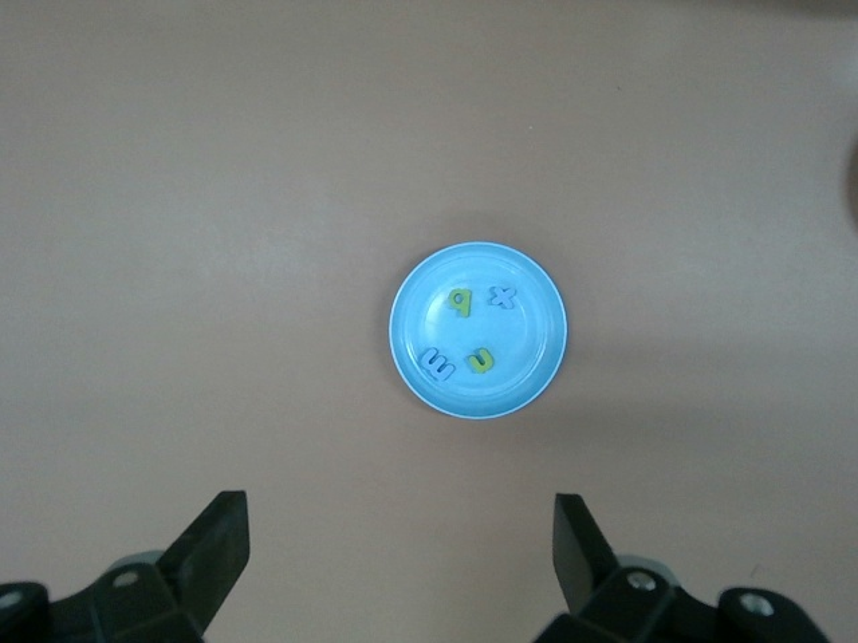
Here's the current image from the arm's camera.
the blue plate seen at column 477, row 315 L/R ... right
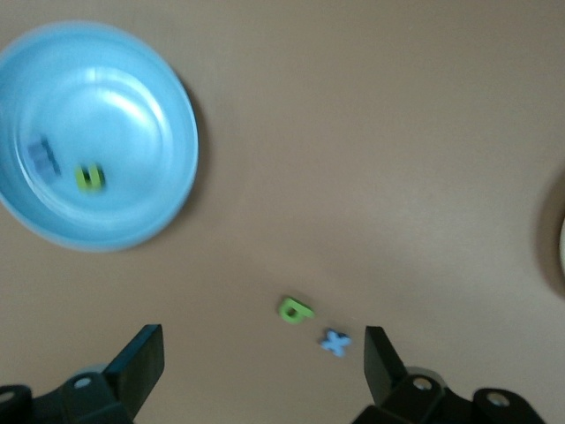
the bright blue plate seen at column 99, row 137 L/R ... left
